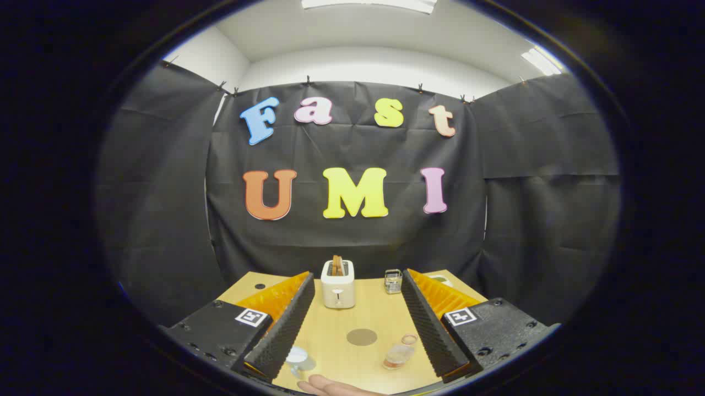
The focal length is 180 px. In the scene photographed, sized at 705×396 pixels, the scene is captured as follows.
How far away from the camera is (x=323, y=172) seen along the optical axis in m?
0.91

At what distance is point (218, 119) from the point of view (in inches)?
32.21

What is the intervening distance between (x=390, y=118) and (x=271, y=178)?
788 millimetres

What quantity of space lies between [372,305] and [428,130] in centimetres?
109.9

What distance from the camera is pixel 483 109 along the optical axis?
2.828ft

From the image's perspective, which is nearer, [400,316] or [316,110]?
[400,316]

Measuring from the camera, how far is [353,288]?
0.57 meters

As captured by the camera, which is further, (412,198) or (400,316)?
(412,198)

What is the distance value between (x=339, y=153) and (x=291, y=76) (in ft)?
2.78

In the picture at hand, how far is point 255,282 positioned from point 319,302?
0.38m

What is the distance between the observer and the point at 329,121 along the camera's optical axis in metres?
0.91

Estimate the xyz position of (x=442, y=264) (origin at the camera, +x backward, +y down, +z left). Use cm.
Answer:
(-96.9, 42.3, -51.7)

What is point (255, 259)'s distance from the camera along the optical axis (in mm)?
864

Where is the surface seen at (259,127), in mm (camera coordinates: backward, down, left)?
(-876, -537, 592)

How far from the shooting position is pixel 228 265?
845mm

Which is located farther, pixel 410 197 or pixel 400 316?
pixel 410 197

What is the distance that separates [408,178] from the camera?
951mm

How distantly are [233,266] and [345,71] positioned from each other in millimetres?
1653

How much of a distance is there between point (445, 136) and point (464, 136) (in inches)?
6.21

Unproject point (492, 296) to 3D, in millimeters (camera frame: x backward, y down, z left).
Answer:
(-812, 719, -924)

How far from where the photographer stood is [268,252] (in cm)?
87.5
